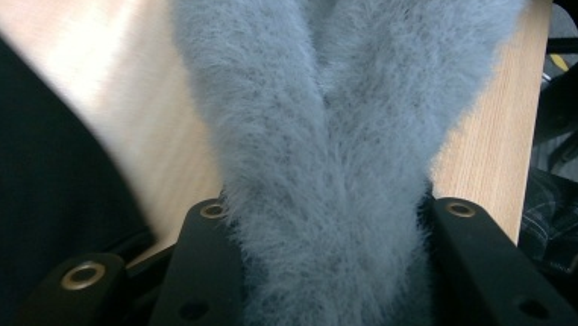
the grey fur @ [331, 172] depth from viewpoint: 7.5 cm
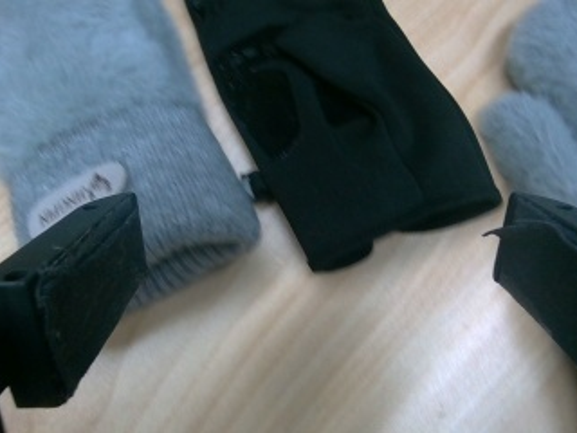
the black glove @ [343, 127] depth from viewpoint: 16.5 cm
